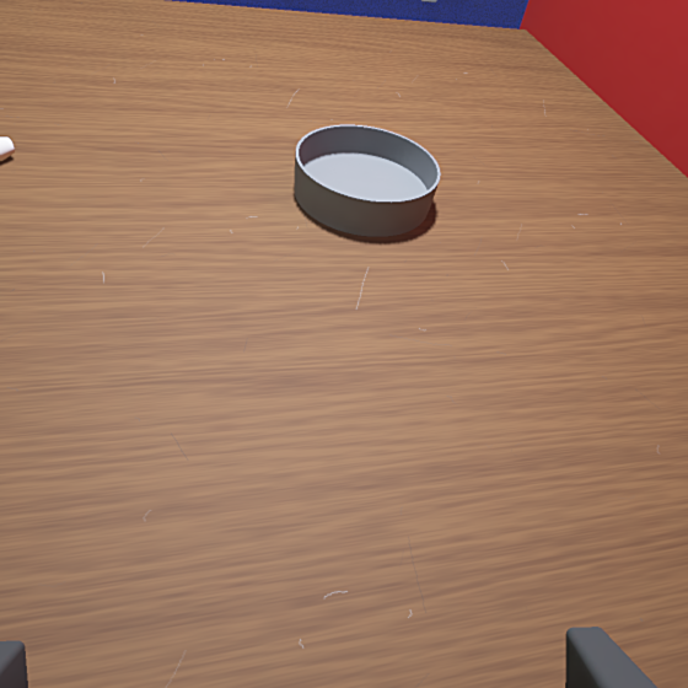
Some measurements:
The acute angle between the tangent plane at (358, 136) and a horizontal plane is 88°.
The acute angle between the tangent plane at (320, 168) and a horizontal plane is 0°.
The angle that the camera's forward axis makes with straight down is 45°.
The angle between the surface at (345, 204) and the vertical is 1°.
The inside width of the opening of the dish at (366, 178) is 7 cm.
